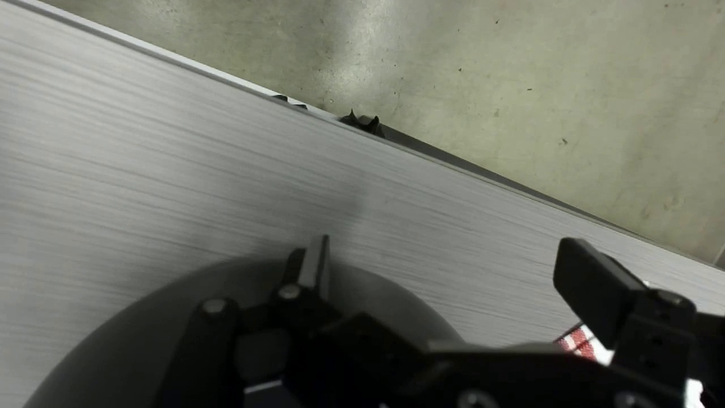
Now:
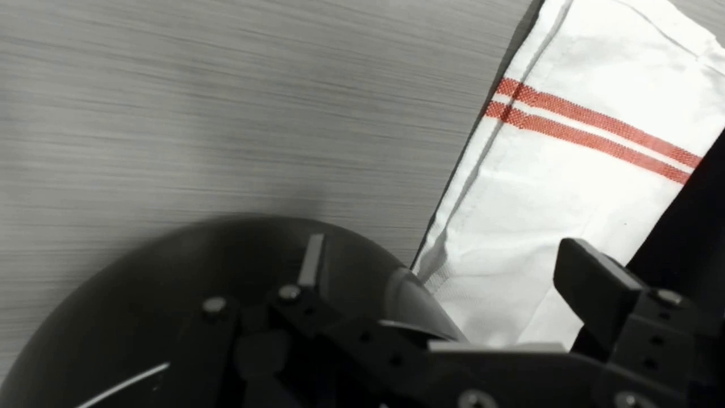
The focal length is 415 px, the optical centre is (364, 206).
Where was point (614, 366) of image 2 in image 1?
on the gripper
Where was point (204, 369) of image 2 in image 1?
on the gripper
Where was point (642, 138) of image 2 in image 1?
out of view
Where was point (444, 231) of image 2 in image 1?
out of view
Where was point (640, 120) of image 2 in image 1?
out of view
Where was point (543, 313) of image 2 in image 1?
out of view
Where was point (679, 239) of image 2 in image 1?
out of view
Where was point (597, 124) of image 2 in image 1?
out of view
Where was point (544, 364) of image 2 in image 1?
on the gripper
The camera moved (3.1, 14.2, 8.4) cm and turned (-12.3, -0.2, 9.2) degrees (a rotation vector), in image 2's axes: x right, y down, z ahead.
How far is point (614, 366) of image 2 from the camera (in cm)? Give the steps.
In image 1: it moves with the camera, so can't triangulate
Depth ≈ 8.2 cm
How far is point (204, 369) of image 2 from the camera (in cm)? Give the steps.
In image 1: it moves with the camera, so can't triangulate
Depth ≈ 8.7 cm
